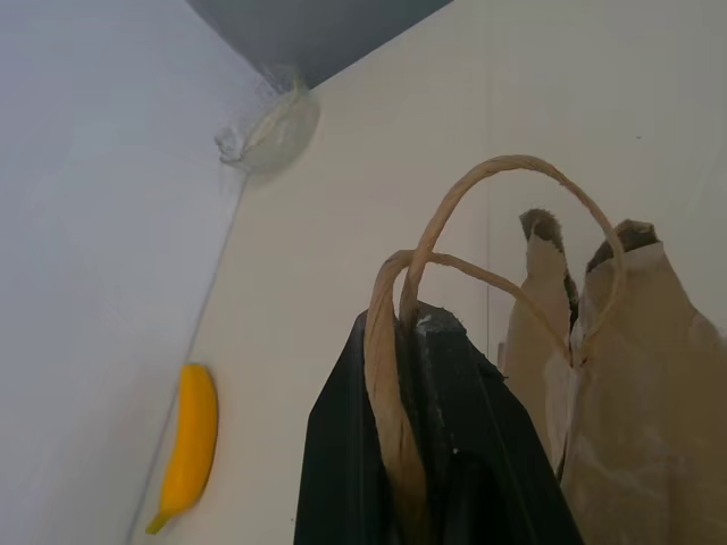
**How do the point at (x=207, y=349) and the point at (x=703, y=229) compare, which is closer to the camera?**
The point at (x=703, y=229), it seems.

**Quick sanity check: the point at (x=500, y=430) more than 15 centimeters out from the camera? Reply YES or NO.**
NO.

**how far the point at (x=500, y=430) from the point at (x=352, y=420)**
Best guess: 2.0 centimeters.

